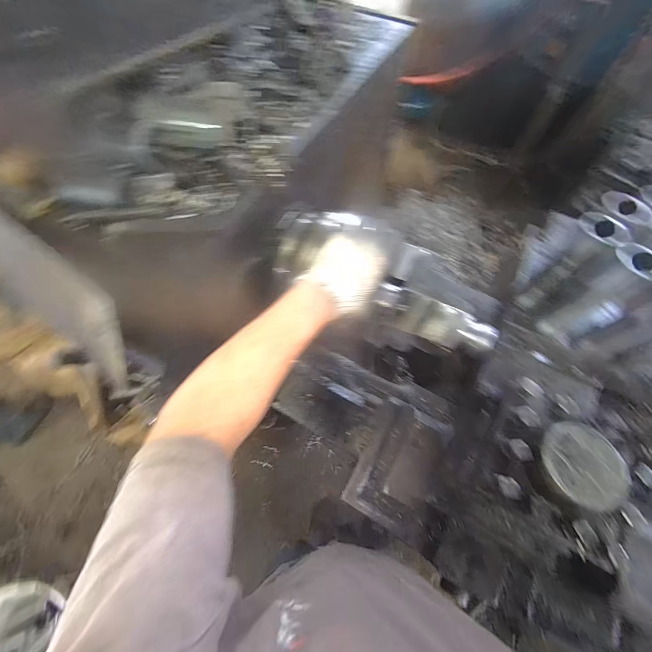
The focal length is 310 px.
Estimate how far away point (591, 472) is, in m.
0.334
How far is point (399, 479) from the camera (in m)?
0.530
